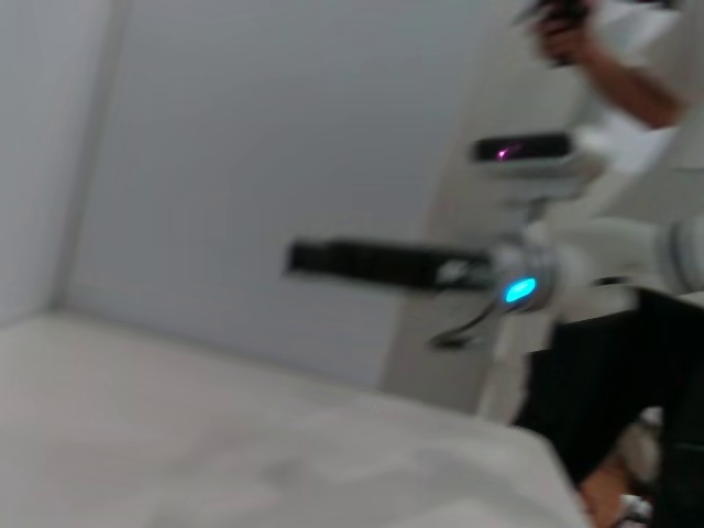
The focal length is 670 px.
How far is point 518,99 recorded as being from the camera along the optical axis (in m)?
1.502

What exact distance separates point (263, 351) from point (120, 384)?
0.562 ft

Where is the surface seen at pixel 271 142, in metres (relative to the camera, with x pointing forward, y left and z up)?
(0.723, 0.079, 0.135)

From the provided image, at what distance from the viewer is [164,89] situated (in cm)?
71.8

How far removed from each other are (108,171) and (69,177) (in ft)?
0.146

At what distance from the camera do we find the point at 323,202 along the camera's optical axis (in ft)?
2.398

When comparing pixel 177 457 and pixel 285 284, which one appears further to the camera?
pixel 285 284

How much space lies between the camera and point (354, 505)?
51.8 cm

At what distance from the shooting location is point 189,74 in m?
0.713

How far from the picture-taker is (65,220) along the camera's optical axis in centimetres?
76.0

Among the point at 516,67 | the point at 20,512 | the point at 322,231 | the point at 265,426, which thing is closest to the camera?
the point at 20,512

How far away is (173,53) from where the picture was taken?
2.331ft

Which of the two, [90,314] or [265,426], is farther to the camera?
[90,314]

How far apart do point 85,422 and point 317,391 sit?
10.45 inches

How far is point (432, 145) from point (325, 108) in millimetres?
121

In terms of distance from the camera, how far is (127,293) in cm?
76.7

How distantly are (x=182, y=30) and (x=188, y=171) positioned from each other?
14.5 cm

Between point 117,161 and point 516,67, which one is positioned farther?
point 516,67

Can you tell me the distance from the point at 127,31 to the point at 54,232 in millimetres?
233

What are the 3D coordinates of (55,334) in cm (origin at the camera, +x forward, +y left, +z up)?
(74.6, 31.9, -7.5)

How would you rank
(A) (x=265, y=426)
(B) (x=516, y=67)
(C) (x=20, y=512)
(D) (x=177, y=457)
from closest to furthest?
(C) (x=20, y=512) < (D) (x=177, y=457) < (A) (x=265, y=426) < (B) (x=516, y=67)

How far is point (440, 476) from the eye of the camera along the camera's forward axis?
0.600 meters

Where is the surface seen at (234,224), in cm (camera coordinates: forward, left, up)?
(74.4, 12.2, 4.7)
